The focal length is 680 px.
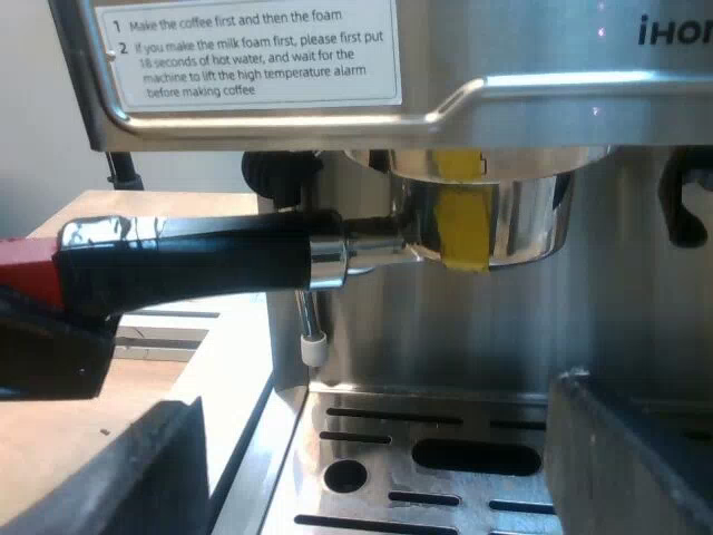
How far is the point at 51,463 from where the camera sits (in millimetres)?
400

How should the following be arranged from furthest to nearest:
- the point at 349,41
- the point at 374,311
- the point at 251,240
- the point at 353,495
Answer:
the point at 374,311 > the point at 353,495 > the point at 251,240 > the point at 349,41

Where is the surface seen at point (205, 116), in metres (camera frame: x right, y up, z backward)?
(-0.039, 0.040, -0.167)

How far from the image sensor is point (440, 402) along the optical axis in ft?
1.09

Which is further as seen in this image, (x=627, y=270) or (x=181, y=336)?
(x=181, y=336)

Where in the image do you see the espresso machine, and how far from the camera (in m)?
(535,100), 0.153 m

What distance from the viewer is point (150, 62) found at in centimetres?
16.2

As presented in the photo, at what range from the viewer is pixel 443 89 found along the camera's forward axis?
155 millimetres

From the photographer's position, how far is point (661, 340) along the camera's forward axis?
0.31 meters

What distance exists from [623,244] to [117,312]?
20.1 cm

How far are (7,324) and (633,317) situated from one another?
244 millimetres

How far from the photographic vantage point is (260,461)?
31.5 centimetres

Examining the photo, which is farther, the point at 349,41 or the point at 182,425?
the point at 349,41

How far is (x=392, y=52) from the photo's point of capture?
5.99 inches

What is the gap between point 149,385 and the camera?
456mm

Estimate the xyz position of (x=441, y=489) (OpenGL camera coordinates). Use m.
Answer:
(0.032, -0.089, -0.289)

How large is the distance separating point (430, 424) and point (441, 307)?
56 mm

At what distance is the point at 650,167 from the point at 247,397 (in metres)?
0.22

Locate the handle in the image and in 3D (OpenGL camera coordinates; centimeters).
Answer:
(189, 262), at (-5.4, 0.5, -20.7)
